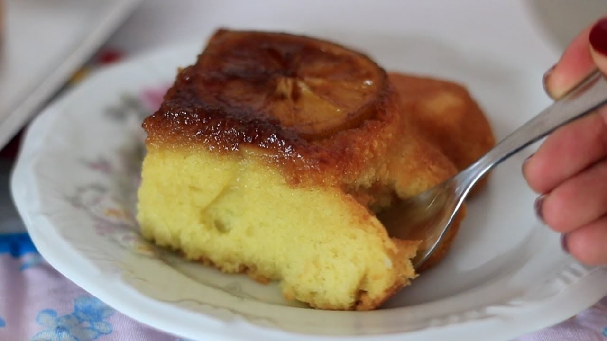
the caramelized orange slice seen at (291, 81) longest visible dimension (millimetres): 55
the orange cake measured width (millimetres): 71
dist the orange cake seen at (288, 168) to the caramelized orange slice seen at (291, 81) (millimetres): 35
